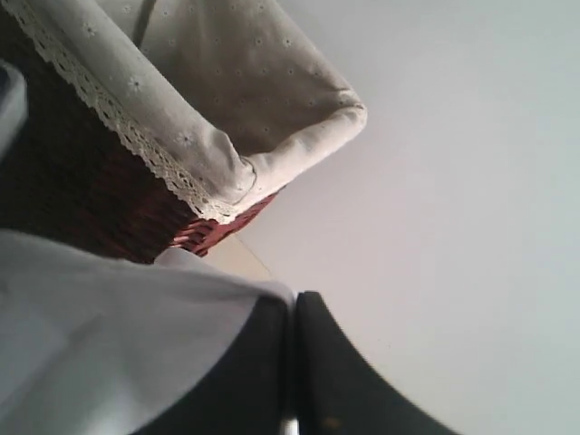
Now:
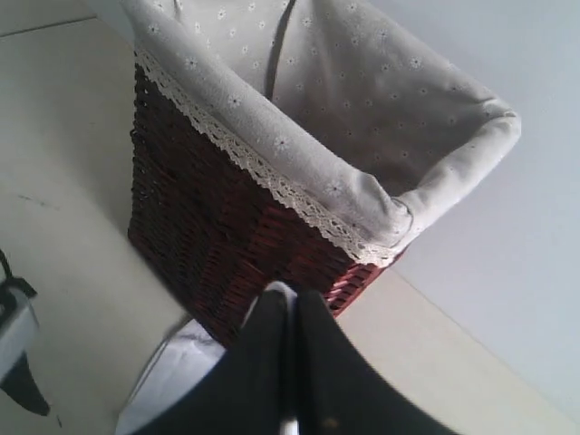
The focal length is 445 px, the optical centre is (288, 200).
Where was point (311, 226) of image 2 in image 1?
[157, 176]
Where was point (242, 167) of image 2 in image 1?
[89, 105]
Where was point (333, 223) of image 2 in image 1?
[180, 175]
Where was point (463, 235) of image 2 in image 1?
[310, 215]
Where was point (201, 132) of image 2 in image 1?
[46, 60]
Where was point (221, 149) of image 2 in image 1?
[68, 82]
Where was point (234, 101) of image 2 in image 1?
[88, 29]
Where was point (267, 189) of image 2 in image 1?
[115, 133]
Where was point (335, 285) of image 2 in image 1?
[175, 239]
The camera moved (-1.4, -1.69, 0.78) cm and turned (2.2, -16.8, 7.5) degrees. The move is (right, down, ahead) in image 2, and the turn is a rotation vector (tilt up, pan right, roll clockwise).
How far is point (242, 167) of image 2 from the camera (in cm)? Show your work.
In image 1: (89, 105)
Lens distortion: small
Without the rotation = (89, 105) rotated by (-2.2, 16.8, -7.5) degrees = (223, 146)
Parallax in y = 146 − 167 = -21 px
Pixels from centre = 146 − 200 = -54 px
Depth = (focal length × move down − pixels from centre × move ahead) ÷ parallax = (445 × (-1.69) − (-54) × 0.78) ÷ (-21) = (-752.05 − (-42.12)) ÷ (-21) = -709.93 ÷ (-21) = 33.8 cm
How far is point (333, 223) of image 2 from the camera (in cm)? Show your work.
In image 1: (180, 175)
Lens distortion: small
Without the rotation = (180, 175) rotated by (-2.2, 16.8, -7.5) degrees = (311, 198)
Parallax in y = 198 − 223 = -25 px
Pixels from centre = 198 − 200 = -2 px
Depth = (focal length × move down − pixels from centre × move ahead) ÷ parallax = (445 × (-1.69) − (-2) × 0.78) ÷ (-25) = (-752.05 − (-1.56)) ÷ (-25) = -750.49 ÷ (-25) = 30.0 cm
